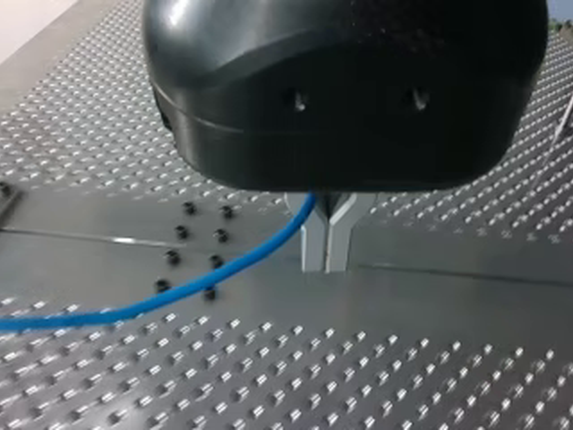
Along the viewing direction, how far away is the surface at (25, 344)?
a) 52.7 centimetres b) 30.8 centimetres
b)
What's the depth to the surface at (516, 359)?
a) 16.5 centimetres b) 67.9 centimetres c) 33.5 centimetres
c)
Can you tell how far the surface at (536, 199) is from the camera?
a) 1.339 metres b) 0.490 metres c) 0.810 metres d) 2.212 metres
b)
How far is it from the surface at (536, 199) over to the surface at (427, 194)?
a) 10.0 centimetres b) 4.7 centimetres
a)
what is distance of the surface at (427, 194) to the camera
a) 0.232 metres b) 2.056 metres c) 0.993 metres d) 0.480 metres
d)
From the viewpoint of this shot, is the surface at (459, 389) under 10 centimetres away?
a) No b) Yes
a)
